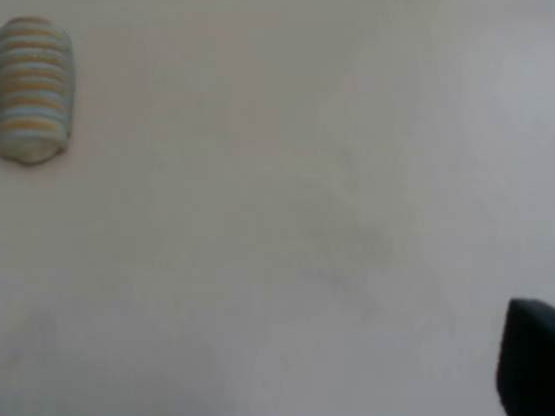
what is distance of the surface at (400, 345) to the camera About 15.2 in
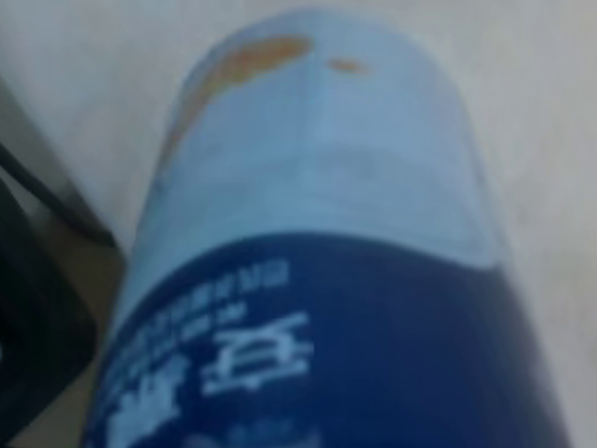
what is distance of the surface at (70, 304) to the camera About 20.8 in
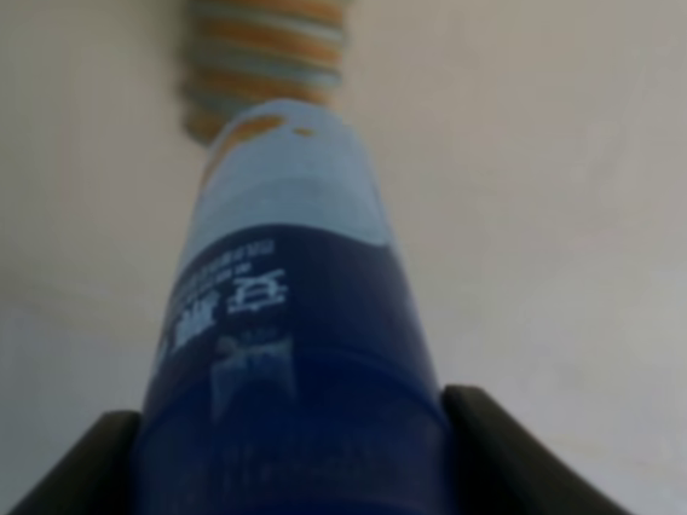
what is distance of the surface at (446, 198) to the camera About 13.0 in
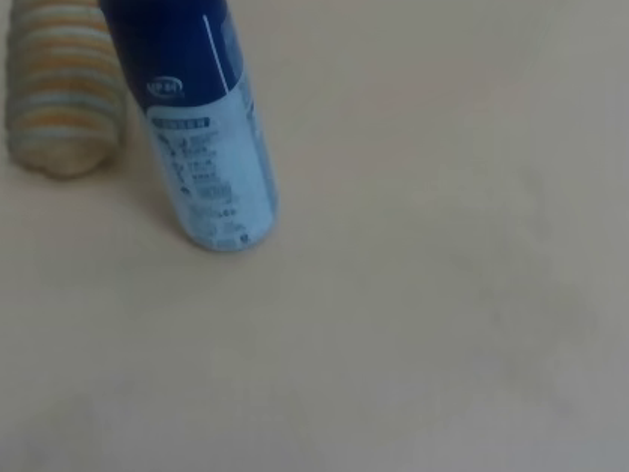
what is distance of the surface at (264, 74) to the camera About 20.8 in
